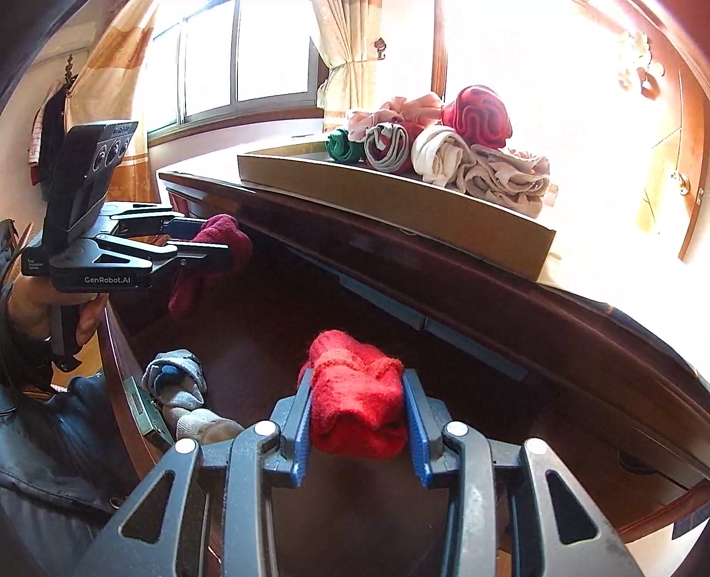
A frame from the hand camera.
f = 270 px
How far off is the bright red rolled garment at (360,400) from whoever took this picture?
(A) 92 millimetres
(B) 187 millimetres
A
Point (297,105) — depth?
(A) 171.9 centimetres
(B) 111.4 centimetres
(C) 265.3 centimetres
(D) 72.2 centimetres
B
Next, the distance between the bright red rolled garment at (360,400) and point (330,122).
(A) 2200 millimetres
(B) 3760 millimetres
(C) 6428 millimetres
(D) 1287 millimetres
D
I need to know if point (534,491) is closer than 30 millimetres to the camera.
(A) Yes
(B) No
B
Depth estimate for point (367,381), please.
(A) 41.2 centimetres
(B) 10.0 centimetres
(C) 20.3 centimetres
B
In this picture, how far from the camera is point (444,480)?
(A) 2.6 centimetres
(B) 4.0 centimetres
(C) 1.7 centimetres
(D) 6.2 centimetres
D
